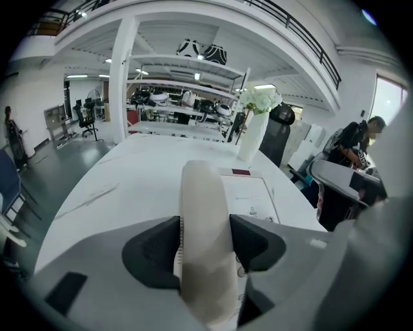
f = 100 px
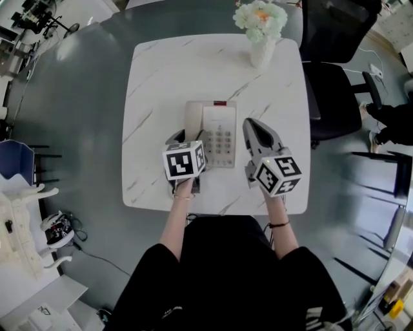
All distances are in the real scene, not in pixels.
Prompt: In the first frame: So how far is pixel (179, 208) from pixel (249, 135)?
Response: 12.7 inches

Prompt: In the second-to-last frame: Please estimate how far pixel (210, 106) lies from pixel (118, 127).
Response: 66.5 inches

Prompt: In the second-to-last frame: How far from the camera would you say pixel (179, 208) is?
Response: 6.8 inches

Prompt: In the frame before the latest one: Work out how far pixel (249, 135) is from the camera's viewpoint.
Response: 12.9 inches

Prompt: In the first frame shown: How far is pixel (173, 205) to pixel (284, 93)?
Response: 200.9 inches

